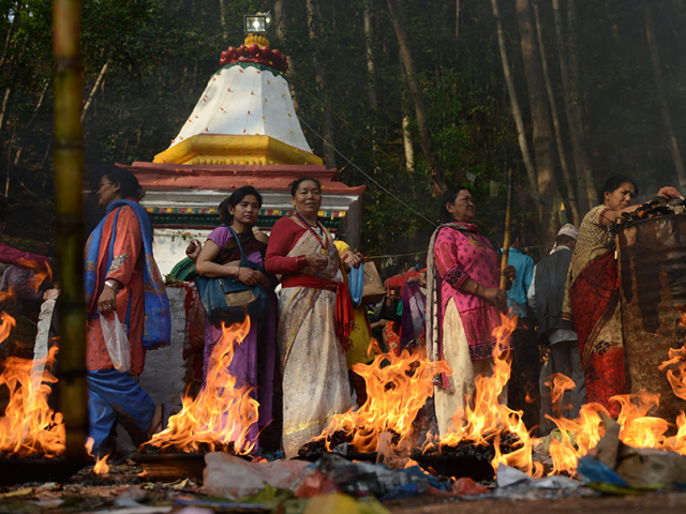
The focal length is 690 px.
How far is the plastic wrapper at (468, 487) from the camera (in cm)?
290.3
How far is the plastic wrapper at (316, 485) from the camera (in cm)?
260.5
